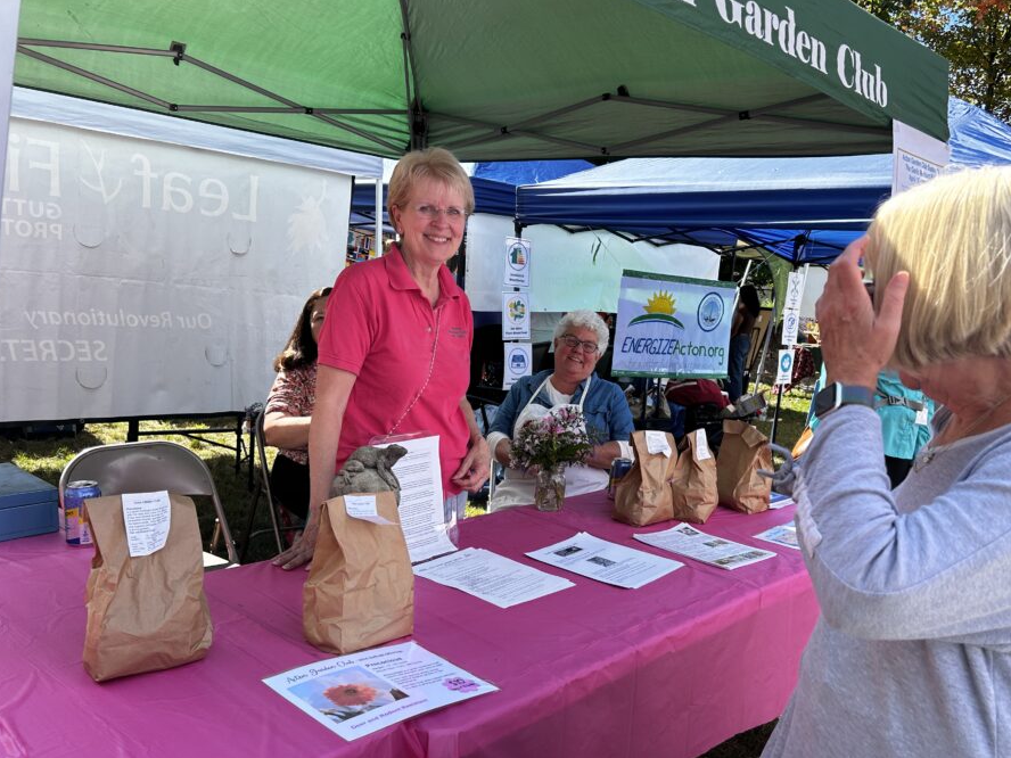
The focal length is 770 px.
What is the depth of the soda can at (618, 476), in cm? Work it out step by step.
Edges: (631, 459), (608, 497)
Real size ≈ 14.3 cm
Apparent size = sqrt((631 - 608)^2 + (497 - 459)^2) = 44 px
Depth = focal length * real size / apparent size = 770 * 14.3 / 44 = 250.2 cm
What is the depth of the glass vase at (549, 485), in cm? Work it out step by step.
Edges: (557, 466), (555, 511)
Real size ≈ 14.3 cm
Apparent size = sqrt((557 - 555)^2 + (511 - 466)^2) = 45 px
Depth = focal length * real size / apparent size = 770 * 14.3 / 45 = 244.7 cm
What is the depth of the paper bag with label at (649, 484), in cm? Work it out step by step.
Edges: (647, 430), (641, 526)
Real size ≈ 29.1 cm
Apparent size = sqrt((647 - 641)^2 + (526 - 430)^2) = 96 px
Depth = focal length * real size / apparent size = 770 * 29.1 / 96 = 233.4 cm
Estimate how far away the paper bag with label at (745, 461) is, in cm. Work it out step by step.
Edges: (747, 422), (740, 512)
Real size ≈ 30.4 cm
Apparent size = sqrt((747 - 740)^2 + (512 - 422)^2) = 90 px
Depth = focal length * real size / apparent size = 770 * 30.4 / 90 = 260.1 cm
